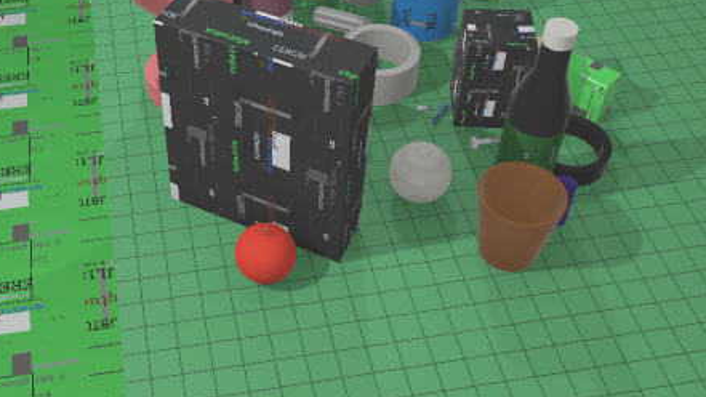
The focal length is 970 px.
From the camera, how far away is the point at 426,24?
1242mm

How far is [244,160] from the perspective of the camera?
3.169 feet

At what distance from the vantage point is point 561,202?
3.255 ft

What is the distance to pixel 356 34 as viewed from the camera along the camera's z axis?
1198mm

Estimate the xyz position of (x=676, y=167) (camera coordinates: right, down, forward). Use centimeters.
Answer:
(36.1, -3.6, 114.6)

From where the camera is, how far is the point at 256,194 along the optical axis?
0.995 m

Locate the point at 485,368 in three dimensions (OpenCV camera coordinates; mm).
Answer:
(124, 161, 949)

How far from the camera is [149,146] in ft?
3.655

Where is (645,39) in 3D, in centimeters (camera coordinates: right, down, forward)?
(37.5, -20.7, 129.9)

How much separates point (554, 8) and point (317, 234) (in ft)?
1.764

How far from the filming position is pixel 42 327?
1.854m

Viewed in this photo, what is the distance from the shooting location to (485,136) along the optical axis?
116.0 centimetres

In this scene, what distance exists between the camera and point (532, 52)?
1.083 meters
